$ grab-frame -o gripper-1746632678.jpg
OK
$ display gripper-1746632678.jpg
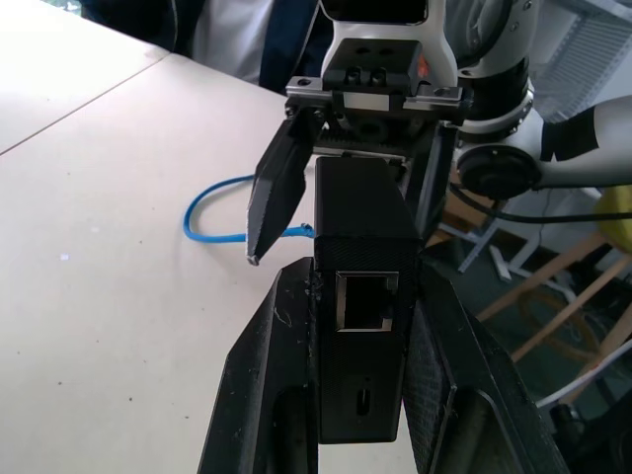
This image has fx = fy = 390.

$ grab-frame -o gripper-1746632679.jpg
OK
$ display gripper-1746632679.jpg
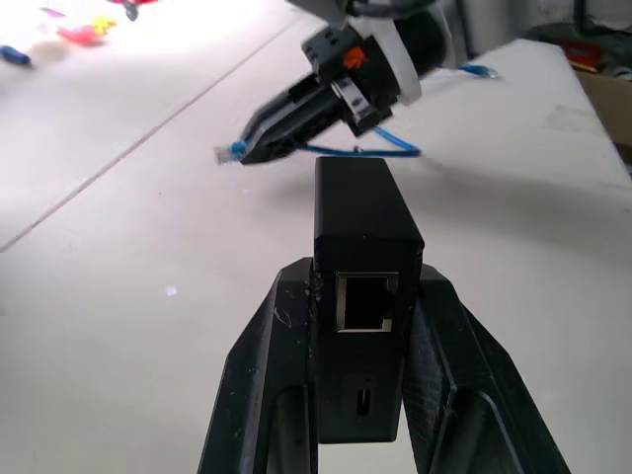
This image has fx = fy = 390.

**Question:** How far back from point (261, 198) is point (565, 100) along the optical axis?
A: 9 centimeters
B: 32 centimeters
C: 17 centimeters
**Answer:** C

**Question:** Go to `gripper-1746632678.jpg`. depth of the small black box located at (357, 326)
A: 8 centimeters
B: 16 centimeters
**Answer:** A

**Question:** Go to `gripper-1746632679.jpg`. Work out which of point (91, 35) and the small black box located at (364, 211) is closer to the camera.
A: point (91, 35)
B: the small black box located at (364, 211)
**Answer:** B

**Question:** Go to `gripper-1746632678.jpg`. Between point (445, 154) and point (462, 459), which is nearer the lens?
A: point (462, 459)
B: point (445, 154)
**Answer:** A

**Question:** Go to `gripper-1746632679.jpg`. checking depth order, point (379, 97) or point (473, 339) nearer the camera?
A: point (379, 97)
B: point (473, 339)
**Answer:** B

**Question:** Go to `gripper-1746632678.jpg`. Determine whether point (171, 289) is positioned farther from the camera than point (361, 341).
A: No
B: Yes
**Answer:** B

